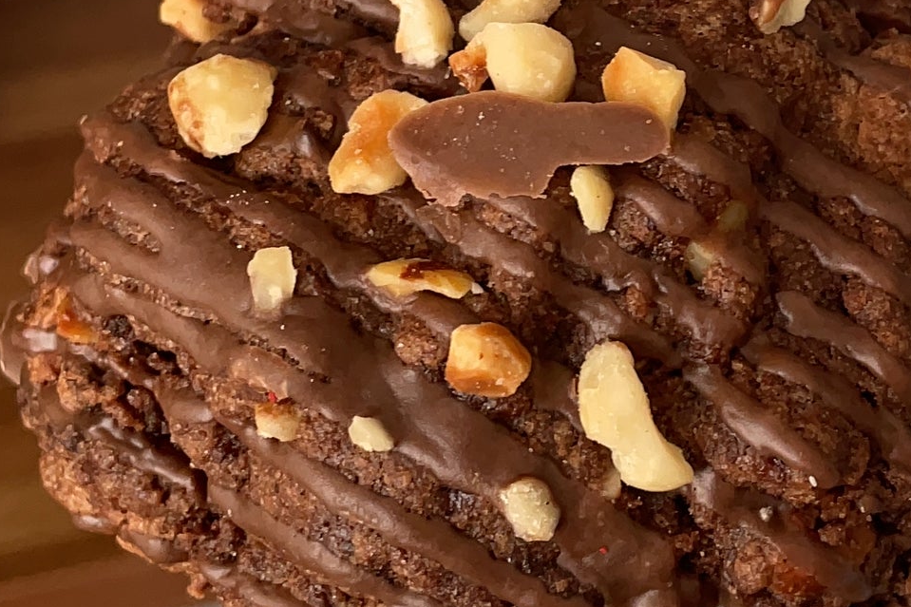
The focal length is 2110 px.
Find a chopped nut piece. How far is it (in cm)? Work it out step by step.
Location: (627, 421)
Opposite edges: (590, 350), (666, 491)
Size in pixels = √((666 − 590)² + (491 − 350)²) = 160 px
True size ≈ 1.5 cm
Depth = focal length × true size / size in pixels = 2110 × 1.5 / 160 = 19.8 cm
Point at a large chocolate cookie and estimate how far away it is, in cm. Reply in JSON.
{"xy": [556, 299], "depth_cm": 20.4}
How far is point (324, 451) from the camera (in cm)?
20.1
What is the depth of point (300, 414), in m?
0.202
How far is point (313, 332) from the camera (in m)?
0.200
